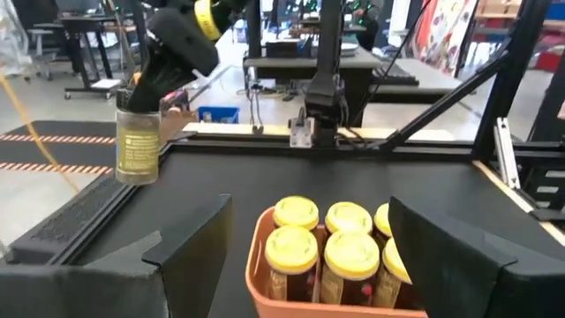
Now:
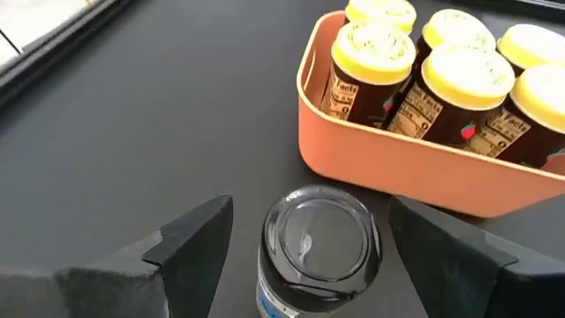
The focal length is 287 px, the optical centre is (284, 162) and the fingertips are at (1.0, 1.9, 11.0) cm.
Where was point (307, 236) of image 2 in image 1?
out of view
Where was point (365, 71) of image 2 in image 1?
[286, 268]
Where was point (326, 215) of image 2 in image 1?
out of view
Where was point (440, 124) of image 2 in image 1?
[347, 290]
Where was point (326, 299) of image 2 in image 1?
out of view
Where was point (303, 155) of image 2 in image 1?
out of view
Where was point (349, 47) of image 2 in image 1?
[274, 252]
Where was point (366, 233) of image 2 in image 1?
out of view
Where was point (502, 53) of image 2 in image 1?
[377, 226]
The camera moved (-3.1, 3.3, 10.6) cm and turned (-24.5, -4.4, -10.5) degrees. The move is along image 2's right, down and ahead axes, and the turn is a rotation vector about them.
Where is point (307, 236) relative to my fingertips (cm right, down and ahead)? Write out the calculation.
In image 1: out of view, so can't triangulate
Depth ≈ 10.0 cm
Right of the camera = (x − centre x) × depth / focal length = (307 − 284) × 10.0 / 287 = 0.8 cm
Down from the camera = (y − centre y) × depth / focal length = (236 − 162) × 10.0 / 287 = 2.6 cm
From the fingertips = (right, down, depth) − fingertips = (0.8, 2.6, 10.0) − (1.0, 1.9, 11.0) = (-0.2, 0.7, -1.0) cm
Is that point where the fingertips would close? yes
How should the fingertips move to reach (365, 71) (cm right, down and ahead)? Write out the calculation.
In image 1: (286, 268)
Lens distortion: small
With the camera's turn undone = (286, 268) rotated by (24.5, 4.4, 10.5) degrees = (300, 142)
Shift in y = 142 − 71 = 71 px
Pixels from centre = 142 − 162 = -20 px
Depth = (focal length × move down − pixels from centre × move ahead) / shift = (287 × 3.3 − (-20) × 10.6) / 71 = (947.1 − (-212)) / 71 = 1159.1 / 71 = 16.3 cm
Right of the camera = (x − centre x) × depth / focal length = (365 − 284) × 16.3 / 287 = 4.6 cm
Down from the camera = (y − centre y) × depth / focal length = (71 − 162) × 16.3 / 287 = -5.2 cm
From the fingertips = (right, down, depth) − fingertips = (4.6, -5.2, 16.3) − (1.0, 1.9, 11.0) = (3.6, -7.1, 5.3) cm
Is that point where the fingertips would close? no
